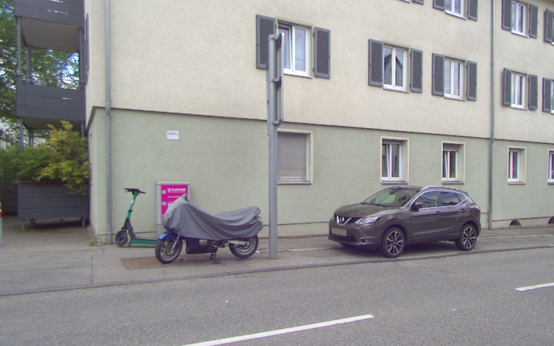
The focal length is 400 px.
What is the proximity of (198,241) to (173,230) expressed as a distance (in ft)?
1.71

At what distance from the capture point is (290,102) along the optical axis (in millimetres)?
11412

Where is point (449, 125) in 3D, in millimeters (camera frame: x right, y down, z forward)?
(6286, -1677, 14402)

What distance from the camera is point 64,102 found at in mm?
12951

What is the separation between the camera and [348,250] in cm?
951

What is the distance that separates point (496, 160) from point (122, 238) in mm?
14148

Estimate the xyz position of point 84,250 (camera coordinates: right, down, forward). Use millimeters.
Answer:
(-4021, 1565, 8426)

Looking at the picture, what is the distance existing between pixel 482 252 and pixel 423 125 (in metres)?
5.30

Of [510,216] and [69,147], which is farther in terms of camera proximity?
[510,216]

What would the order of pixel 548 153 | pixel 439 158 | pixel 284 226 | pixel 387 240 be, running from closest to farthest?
pixel 387 240
pixel 284 226
pixel 439 158
pixel 548 153

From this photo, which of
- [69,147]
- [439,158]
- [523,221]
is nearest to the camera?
[69,147]

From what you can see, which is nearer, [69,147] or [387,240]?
[387,240]

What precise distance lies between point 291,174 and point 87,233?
18.7ft

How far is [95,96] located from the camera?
912 centimetres

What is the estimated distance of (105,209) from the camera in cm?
918

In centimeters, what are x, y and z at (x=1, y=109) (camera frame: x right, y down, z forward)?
(-1187, -264, 1773)

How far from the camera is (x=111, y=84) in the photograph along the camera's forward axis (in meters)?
9.28

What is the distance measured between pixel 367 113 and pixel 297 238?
457 centimetres

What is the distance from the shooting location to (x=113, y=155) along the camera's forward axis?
9.34m

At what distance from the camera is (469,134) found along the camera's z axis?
1497 centimetres

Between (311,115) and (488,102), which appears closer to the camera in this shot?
(311,115)

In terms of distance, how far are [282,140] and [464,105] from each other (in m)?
7.74

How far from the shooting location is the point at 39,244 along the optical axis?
29.8 ft
